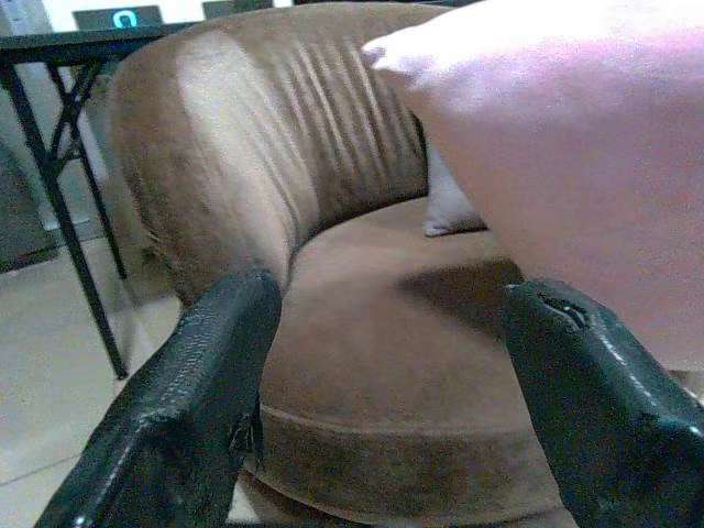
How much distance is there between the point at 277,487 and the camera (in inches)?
19.84

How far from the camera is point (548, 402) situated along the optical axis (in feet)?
0.27

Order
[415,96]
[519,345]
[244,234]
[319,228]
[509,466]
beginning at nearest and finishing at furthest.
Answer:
[519,345] → [415,96] → [509,466] → [244,234] → [319,228]

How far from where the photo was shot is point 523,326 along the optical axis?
0.09 metres

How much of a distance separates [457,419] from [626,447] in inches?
13.96

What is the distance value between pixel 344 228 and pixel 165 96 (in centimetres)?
34.6

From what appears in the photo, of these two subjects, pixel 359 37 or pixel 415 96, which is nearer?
pixel 415 96

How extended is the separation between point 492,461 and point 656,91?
1.042 feet

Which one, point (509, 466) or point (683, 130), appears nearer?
point (683, 130)

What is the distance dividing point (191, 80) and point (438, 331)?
1.356ft

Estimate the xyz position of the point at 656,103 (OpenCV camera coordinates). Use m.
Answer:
(0.178, -0.093, 0.266)

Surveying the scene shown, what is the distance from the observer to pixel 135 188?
1.511ft

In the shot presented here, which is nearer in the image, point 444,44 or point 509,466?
point 444,44

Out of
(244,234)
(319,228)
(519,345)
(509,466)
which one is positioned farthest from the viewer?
(319,228)

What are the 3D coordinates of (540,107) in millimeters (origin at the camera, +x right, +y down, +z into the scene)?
(119, -100, 291)

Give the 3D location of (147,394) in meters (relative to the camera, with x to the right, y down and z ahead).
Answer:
(-0.028, 0.018, 0.060)

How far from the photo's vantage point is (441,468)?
1.336ft

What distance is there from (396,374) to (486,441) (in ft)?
0.32

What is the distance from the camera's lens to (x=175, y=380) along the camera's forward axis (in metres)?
0.06

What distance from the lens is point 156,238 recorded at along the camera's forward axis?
46.8cm

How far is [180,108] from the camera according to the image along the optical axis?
1.625 ft

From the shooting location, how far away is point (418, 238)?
0.64 meters

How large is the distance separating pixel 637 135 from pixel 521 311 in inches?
9.70
